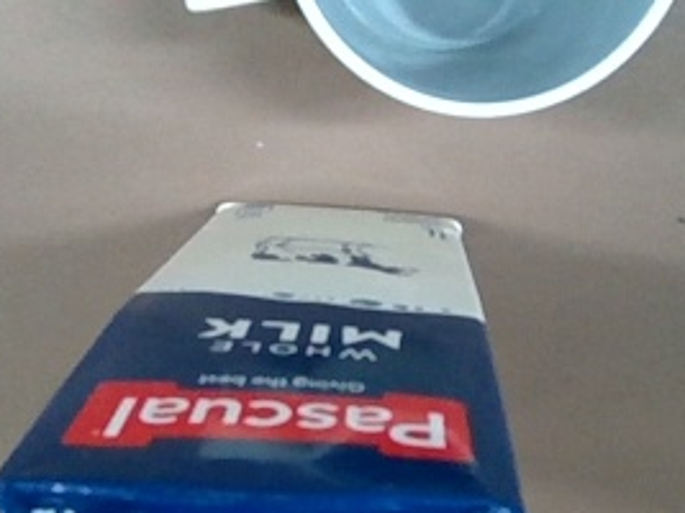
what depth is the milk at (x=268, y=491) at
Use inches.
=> 4.4 inches
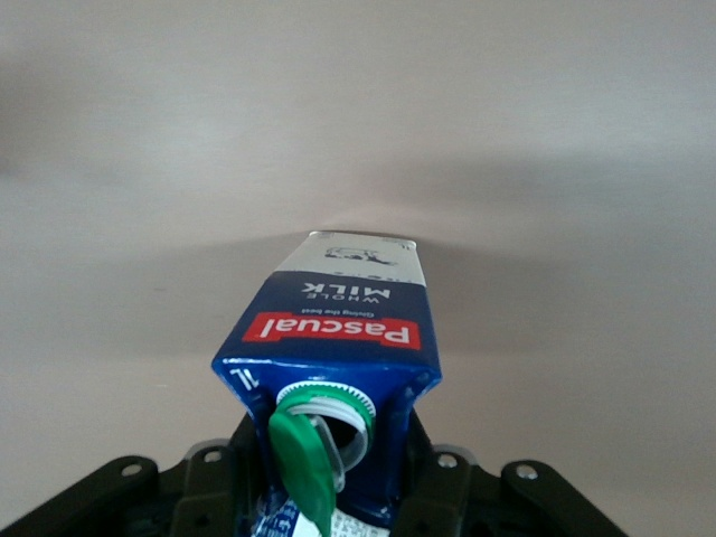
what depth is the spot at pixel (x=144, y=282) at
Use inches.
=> 12.6 inches
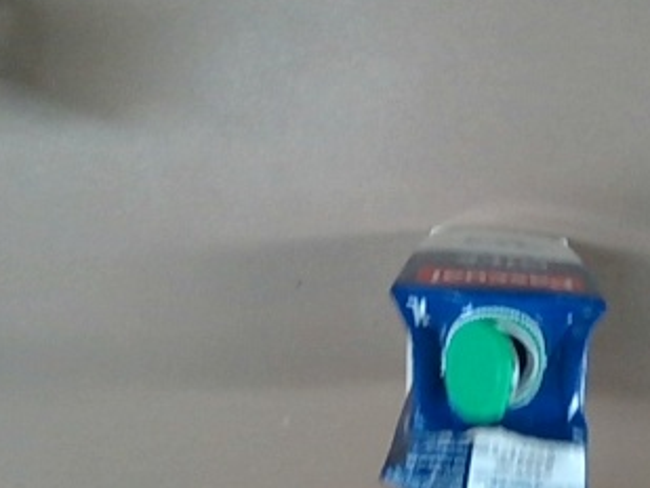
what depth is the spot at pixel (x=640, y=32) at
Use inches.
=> 16.1 inches
